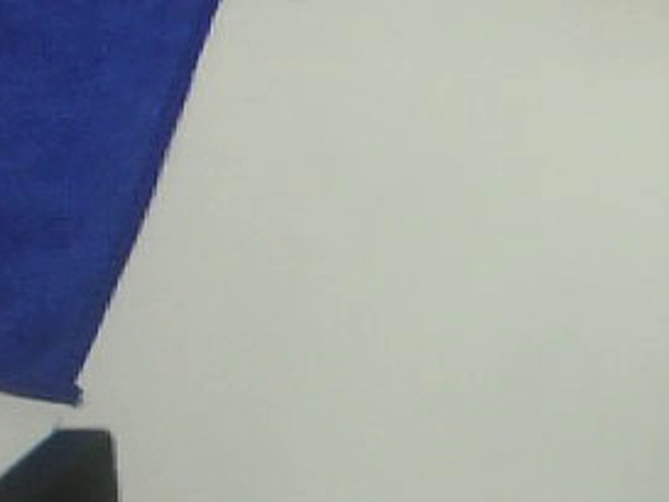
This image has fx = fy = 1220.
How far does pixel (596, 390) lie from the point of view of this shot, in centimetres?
Around 35.5 cm.
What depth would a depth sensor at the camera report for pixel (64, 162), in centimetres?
39.5 cm.
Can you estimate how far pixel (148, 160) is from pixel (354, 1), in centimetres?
The distance is about 9.4 cm.
